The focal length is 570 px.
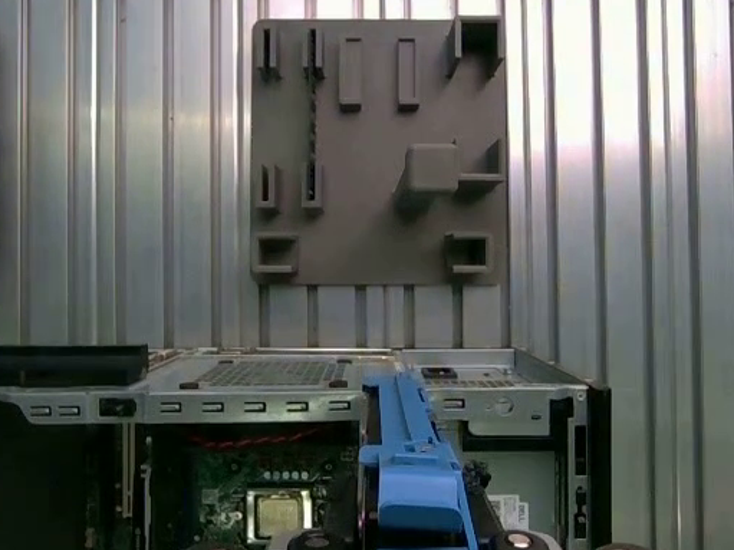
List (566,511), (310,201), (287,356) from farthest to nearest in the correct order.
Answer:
(310,201), (287,356), (566,511)

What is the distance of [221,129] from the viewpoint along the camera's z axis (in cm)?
46.5

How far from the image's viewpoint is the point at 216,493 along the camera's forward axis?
1.476ft

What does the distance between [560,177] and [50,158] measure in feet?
1.382

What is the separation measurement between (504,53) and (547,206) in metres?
0.131

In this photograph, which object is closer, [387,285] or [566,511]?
[566,511]

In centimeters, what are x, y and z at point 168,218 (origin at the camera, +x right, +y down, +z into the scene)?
(-16.2, -4.6, 46.5)

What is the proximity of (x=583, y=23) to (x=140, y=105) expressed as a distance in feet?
1.232

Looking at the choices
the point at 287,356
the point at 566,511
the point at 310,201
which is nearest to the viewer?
the point at 566,511

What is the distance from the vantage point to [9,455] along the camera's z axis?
32.7cm

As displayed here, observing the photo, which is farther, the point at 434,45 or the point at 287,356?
the point at 434,45

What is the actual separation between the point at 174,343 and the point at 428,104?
28.4 centimetres

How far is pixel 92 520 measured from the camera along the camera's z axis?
449 millimetres

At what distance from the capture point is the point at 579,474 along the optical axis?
30.1 centimetres

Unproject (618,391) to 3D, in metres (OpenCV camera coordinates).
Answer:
(0.207, 0.096, 0.465)

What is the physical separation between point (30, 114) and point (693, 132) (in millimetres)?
550

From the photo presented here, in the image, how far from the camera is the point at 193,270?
0.464 m

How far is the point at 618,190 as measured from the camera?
1.528 feet

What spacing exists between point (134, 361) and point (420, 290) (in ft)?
0.744

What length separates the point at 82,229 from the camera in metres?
0.465

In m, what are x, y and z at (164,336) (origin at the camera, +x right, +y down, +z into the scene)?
(-0.165, 0.050, 0.464)

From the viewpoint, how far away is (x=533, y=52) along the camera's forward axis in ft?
1.531

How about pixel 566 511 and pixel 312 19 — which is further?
pixel 312 19
